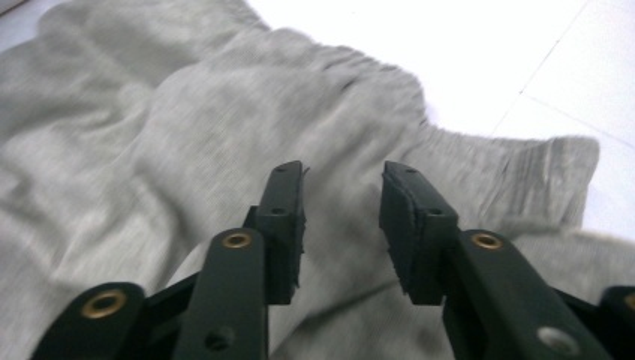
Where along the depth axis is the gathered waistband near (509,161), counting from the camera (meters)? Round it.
approx. 0.17 m
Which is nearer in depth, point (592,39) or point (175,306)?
point (175,306)
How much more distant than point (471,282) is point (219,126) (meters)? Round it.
approx. 0.10 m
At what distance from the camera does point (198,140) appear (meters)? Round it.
approx. 0.16 m
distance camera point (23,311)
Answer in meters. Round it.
approx. 0.13 m
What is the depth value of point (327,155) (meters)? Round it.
approx. 0.16 m
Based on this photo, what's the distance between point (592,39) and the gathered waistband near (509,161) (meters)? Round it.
approx. 0.12 m
